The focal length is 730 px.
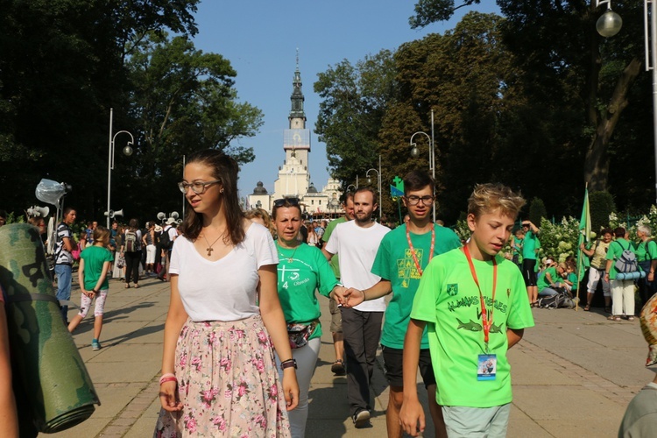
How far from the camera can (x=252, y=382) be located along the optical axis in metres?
2.95

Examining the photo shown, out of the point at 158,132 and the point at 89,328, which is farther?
the point at 158,132

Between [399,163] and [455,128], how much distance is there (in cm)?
489

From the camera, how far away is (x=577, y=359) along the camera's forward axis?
8.69m

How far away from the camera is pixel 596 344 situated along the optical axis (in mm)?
9875

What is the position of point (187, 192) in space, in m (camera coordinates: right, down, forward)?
(-0.60, -0.11, 3.12)

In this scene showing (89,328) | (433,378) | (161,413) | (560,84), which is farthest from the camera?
(560,84)

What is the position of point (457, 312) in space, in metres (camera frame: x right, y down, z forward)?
(0.57, 0.41, 3.23)

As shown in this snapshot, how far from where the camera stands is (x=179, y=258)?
126 inches

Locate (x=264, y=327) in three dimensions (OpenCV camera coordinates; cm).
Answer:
(-27, 46, 314)

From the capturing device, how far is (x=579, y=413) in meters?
6.03

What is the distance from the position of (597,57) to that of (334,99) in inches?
1493

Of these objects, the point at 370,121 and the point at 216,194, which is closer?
the point at 216,194

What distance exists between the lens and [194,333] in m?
3.03

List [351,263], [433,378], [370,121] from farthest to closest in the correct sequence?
[370,121], [351,263], [433,378]

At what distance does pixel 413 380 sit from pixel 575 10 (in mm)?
22812

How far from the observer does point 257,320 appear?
3.11 metres

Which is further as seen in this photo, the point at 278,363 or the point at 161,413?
the point at 278,363

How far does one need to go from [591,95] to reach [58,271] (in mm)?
17113

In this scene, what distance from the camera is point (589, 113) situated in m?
22.2

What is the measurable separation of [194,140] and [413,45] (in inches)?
638

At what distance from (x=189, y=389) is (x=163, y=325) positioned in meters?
8.76

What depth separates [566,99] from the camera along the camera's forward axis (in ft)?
95.1
